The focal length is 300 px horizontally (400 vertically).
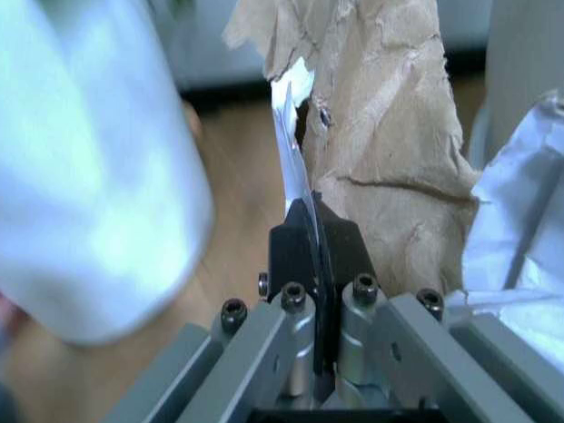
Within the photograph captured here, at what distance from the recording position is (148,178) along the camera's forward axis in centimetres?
41.3

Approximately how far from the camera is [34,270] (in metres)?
0.389

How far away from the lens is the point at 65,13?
0.959 feet

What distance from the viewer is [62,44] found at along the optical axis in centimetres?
29.4

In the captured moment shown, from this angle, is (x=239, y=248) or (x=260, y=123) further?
(x=260, y=123)

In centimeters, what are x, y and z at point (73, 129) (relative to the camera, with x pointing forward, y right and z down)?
(32.1, -23.3, -6.9)

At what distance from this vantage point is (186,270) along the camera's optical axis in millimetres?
509

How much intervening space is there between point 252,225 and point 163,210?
0.180 meters

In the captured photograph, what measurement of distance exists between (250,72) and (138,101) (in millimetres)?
393

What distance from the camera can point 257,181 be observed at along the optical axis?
0.644 meters

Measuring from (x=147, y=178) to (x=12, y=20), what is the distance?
0.186m

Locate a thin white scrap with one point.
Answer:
(293, 147)

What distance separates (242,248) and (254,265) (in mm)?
43

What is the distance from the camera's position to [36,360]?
51.1cm

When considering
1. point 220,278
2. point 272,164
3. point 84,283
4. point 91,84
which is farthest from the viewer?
point 272,164

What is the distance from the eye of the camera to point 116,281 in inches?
17.02

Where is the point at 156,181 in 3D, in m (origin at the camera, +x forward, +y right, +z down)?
(0.425, -0.183, -0.033)

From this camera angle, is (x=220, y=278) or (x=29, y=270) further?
(x=220, y=278)
